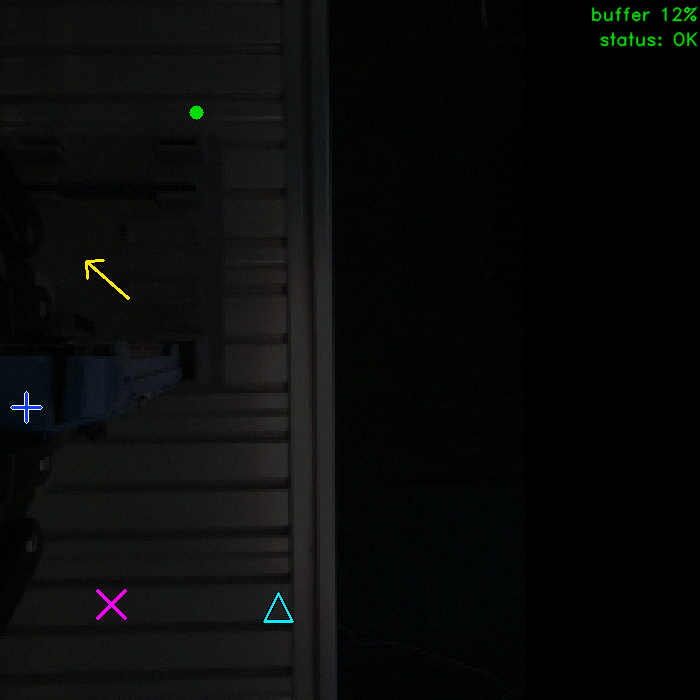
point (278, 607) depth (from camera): 35.6 cm
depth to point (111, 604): 35.5 cm
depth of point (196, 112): 34.9 cm
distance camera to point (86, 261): 34.1 cm
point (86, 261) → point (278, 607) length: 32.2 cm
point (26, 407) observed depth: 11.4 cm
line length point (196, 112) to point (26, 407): 31.5 cm
